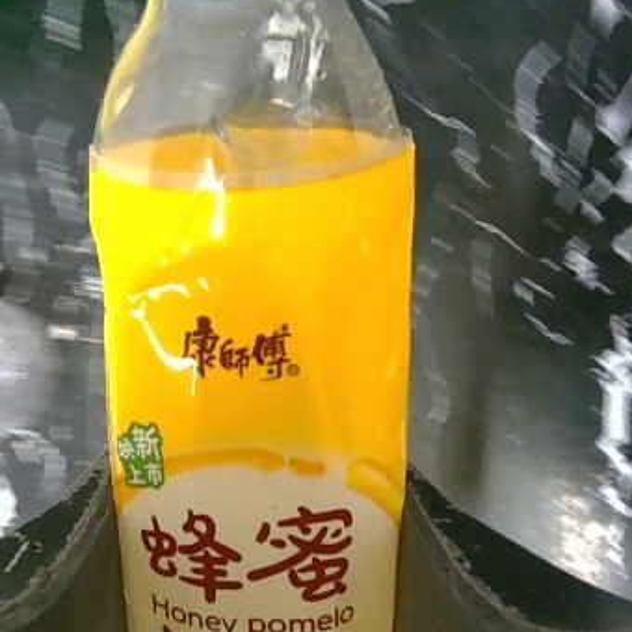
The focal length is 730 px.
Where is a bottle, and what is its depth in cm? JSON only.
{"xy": [253, 153], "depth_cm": 9.0}
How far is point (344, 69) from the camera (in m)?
0.09
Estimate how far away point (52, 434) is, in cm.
33.7
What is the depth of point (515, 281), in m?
0.24
